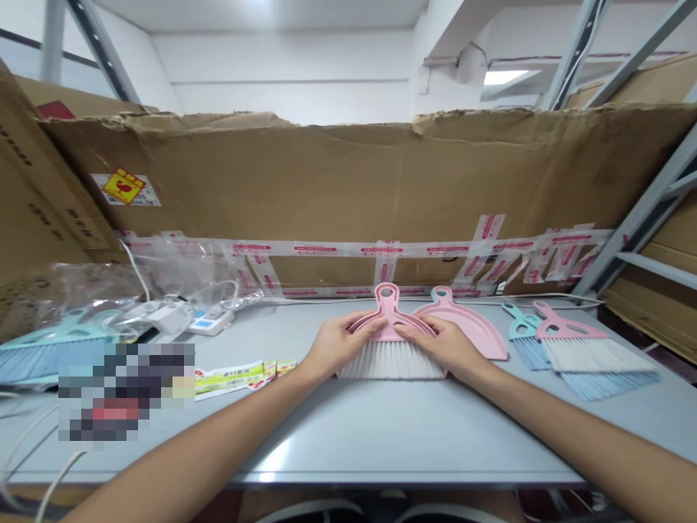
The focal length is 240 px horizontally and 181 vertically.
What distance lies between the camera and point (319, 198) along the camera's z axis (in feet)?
1.407

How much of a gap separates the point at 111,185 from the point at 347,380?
607 mm

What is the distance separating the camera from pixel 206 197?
1.472 ft

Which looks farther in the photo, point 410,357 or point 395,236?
point 395,236

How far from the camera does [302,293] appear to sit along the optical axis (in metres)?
0.618

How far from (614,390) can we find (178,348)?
2.315 ft

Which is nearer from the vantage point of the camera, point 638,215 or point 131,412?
point 131,412

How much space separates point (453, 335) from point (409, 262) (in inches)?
8.40

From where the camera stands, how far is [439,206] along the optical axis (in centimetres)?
43.5

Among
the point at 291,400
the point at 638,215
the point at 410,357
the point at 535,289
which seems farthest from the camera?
the point at 535,289

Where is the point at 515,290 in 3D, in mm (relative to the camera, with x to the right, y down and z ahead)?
(418, 97, 588)

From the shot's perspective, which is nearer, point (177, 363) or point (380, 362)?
point (380, 362)

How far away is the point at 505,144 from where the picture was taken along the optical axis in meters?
0.366

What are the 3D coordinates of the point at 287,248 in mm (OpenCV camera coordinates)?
(-120, -34, 497)

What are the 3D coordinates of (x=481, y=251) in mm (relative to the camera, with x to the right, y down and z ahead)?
(272, -26, 486)

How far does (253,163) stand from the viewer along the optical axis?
396 mm

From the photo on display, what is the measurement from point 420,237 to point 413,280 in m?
0.151

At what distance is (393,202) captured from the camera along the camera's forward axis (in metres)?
0.430

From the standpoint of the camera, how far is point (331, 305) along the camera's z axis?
2.059 feet

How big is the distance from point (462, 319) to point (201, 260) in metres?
0.577

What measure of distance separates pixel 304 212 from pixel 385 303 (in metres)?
0.257

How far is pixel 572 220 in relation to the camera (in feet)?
1.494

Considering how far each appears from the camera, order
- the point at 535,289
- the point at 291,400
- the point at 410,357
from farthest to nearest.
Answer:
the point at 535,289, the point at 410,357, the point at 291,400
